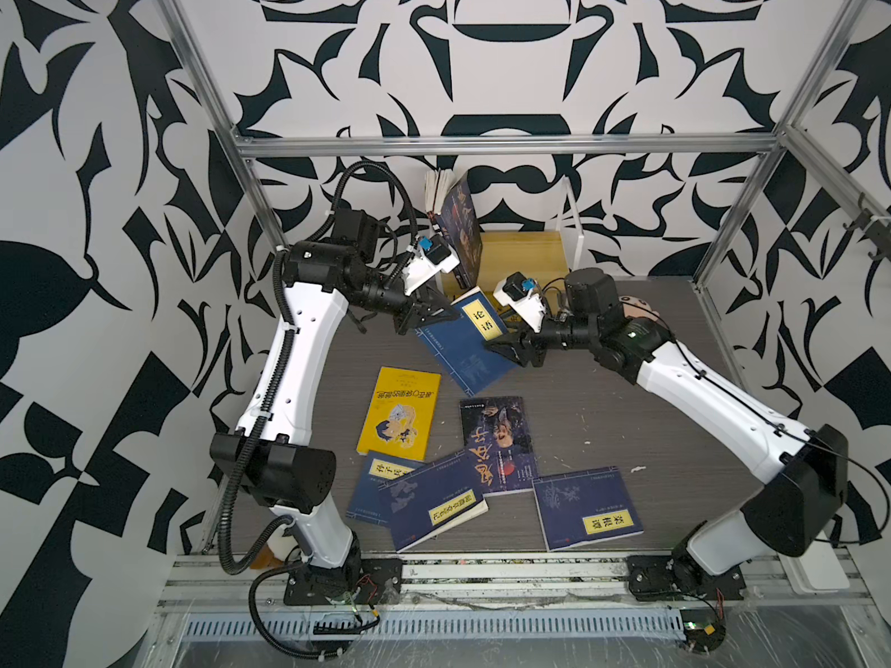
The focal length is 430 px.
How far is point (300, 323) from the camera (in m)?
0.485
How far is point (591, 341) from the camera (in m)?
0.593
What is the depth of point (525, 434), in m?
0.924
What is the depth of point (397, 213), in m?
1.121
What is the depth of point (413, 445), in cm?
90.8
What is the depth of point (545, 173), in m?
1.043
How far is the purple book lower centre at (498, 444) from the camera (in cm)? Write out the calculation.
Edge pixels: (466, 449), (530, 438)
Real span ≈ 14.0 cm
Apparent span = √((530 − 466)² + (449 − 438)²) = 65 px
Depth = focal length × real span / apparent span = 430 × 14.0 / 65 = 92.6 cm
